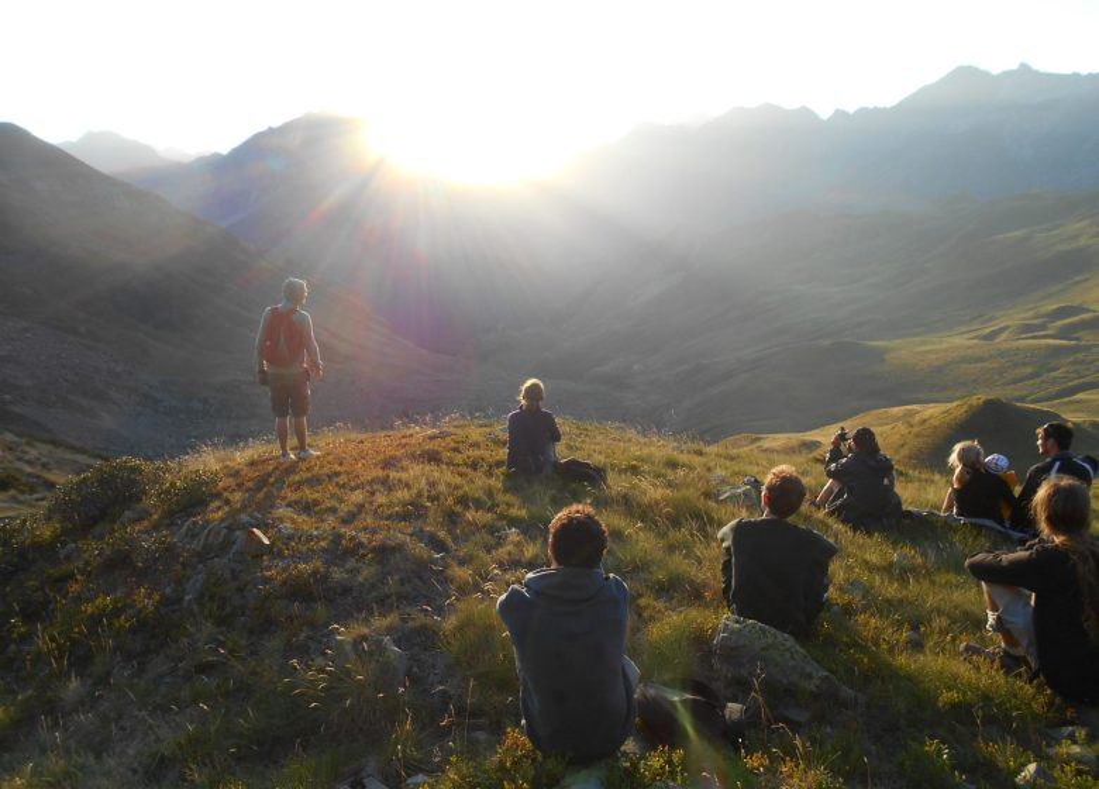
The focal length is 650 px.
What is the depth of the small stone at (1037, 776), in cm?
424.2
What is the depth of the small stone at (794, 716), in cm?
491.8
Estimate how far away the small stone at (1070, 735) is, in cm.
470.7
